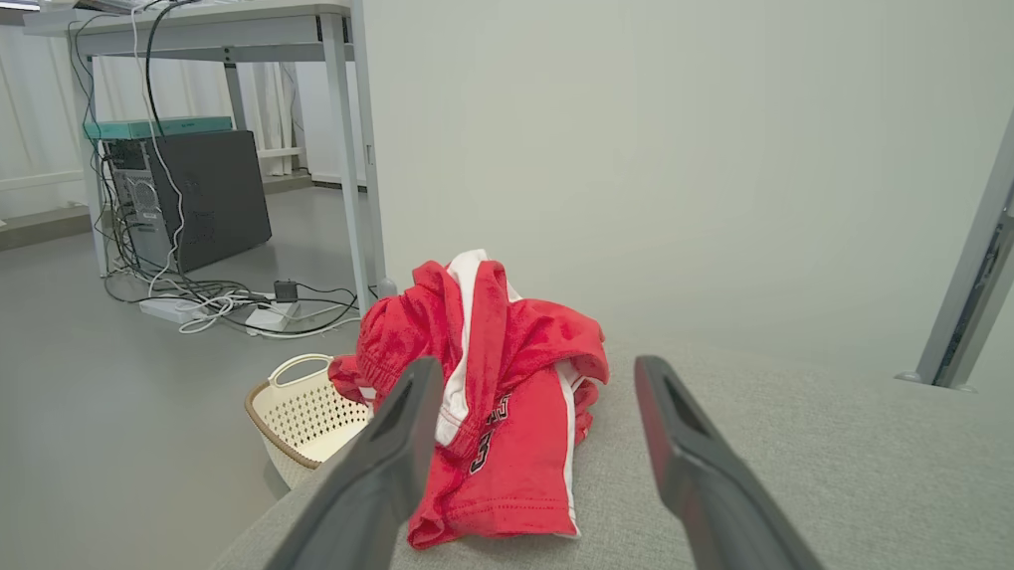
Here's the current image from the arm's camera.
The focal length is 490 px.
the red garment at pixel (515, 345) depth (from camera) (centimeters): 31
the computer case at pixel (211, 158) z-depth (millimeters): 1755
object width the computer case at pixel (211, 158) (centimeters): 51
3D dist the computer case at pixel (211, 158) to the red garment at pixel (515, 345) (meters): 2.00
